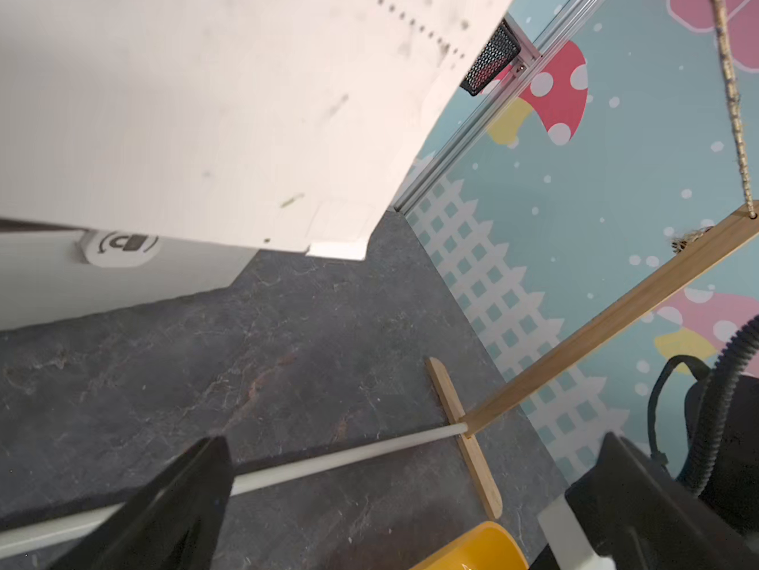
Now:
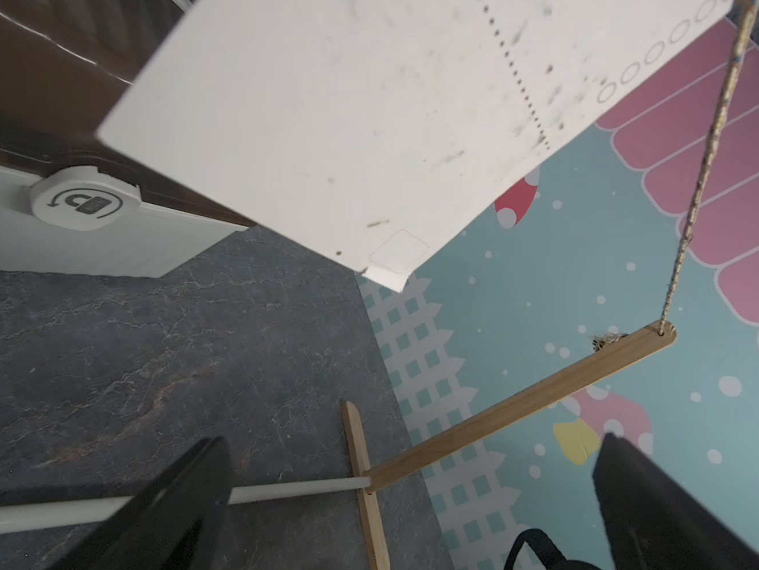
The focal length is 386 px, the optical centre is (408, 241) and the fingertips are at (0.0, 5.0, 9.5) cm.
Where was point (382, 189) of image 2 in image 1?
[267, 169]
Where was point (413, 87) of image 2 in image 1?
[236, 48]
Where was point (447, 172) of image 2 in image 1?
[340, 124]
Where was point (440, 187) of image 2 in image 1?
[339, 145]
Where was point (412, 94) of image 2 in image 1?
[239, 55]
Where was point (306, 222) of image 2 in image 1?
[208, 222]
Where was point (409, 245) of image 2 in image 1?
[347, 211]
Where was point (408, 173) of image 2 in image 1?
[289, 144]
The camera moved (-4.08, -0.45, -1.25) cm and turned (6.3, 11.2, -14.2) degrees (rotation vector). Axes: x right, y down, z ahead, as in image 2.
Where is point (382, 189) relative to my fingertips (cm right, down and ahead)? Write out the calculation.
Same point in image 1: (267, 169)
Lens distortion: small
With the camera's turn undone = (267, 169) rotated by (-6.3, -11.2, 14.2) degrees = (198, 163)
Parallax in x = 198 - 382 = -184 px
Pixels from centre = 198 - 408 = -210 px
Depth = (focal length * move right - pixels from centre * move ahead) / parallax = (386 * (-4.08) - (-210) * (-1.25)) / (-184) = (-1574.88 - 262.5) / (-184) = -1837.38 / (-184) = 10.0 cm
Right of the camera = (x - centre x) * depth / focal length = (382 - 408) * 10.0 / 386 = -0.7 cm
Down from the camera = (y - centre y) * depth / focal length = (189 - 241) * 10.0 / 386 = -1.3 cm
Offset = (right, down, depth) - fingertips = (-0.7, -1.3, 10.0) - (0.0, 5.0, 9.5) = (-0.7, -6.3, 0.5) cm
Is that point where the fingertips would close? no
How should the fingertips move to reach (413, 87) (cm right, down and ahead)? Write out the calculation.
Same point in image 1: (236, 48)
Lens distortion: small
With the camera's turn undone = (236, 48) rotated by (-6.3, -11.2, 14.2) degrees = (202, 36)
Parallax in x = 202 - 413 = -211 px
Pixels from centre = 202 - 408 = -206 px
Depth = (focal length * move right - pixels from centre * move ahead) / parallax = (386 * (-4.08) - (-206) * (-1.25)) / (-211) = (-1574.88 - 257.5) / (-211) = -1832.38 / (-211) = 8.7 cm
Right of the camera ~ 0.1 cm
Down from the camera ~ -3.2 cm
Offset = (right, down, depth) - fingertips = (0.1, -3.2, 8.7) - (0.0, 5.0, 9.5) = (0.1, -8.2, -0.8) cm
Is that point where the fingertips would close? no
